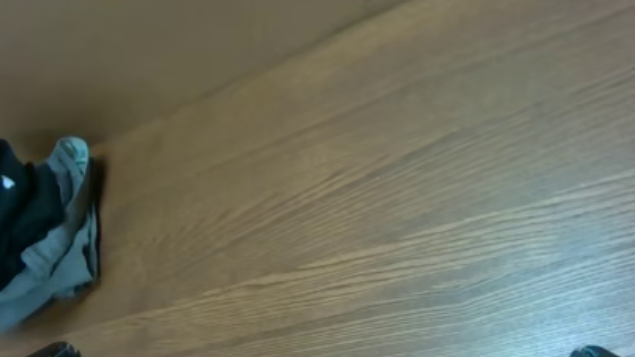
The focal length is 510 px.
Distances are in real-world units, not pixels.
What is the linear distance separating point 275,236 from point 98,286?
338 millimetres

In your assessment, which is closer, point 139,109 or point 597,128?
point 597,128

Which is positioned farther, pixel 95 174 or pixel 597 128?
pixel 95 174

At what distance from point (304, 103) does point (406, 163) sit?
0.704 feet

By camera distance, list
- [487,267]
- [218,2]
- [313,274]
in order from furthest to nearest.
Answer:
[218,2] → [313,274] → [487,267]

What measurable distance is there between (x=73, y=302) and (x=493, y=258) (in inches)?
26.55

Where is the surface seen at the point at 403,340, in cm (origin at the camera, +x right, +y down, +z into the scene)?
(9.4, 17.7, 55.5)

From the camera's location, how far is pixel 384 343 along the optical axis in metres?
0.563

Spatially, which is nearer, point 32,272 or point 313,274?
point 313,274

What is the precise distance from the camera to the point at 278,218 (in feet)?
2.347

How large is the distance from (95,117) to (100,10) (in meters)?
0.260

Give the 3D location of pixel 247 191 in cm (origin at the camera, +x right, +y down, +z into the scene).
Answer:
(-10.4, 2.0, 76.6)

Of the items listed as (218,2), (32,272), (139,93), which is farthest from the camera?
(139,93)

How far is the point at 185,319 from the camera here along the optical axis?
71.4cm

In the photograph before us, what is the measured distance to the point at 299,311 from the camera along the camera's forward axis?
634 millimetres

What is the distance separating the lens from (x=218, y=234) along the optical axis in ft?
2.482

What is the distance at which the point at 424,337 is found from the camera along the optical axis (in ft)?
1.792

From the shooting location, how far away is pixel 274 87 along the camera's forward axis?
84.3 centimetres

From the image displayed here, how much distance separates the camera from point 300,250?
2.207 feet

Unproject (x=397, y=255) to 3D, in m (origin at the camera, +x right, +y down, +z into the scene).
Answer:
(0.094, 0.091, 0.605)

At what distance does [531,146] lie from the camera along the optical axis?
22.96 inches

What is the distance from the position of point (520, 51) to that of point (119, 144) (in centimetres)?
72.6

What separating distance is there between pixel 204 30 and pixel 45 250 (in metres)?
0.432
